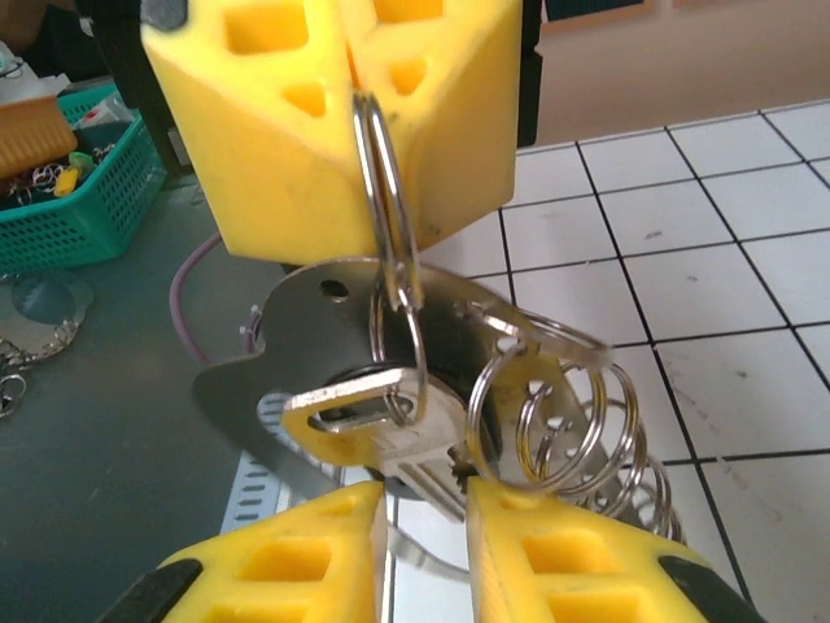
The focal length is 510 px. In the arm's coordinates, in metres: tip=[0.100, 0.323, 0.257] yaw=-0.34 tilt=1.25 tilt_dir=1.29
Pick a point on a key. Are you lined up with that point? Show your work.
Key: pixel (344, 412)
Going straight down, the gripper lands at: (425, 506)
Error right in the picture ~ -0.007 m
Error up in the picture ~ 0.002 m
Picture right, in the arm's axes = (cos(yaw), sin(yaw)) = (cos(-0.34), sin(-0.34)) = (0.943, -0.333)
Picture up, in the arm's axes = (-sin(yaw), cos(yaw)) = (0.333, 0.943)
Move = error right * picture right + error up * picture up = -0.007 * (0.943, -0.333) + 0.002 * (0.333, 0.943) = (-0.006, 0.004) m
New position = tip + move = (0.100, 0.323) + (-0.006, 0.004) = (0.094, 0.327) m
Length of the move = sqrt((-0.006)**2 + 0.004**2) = 0.007 m
Lined up (within 0.02 m)? 0.007 < 0.02, so yes
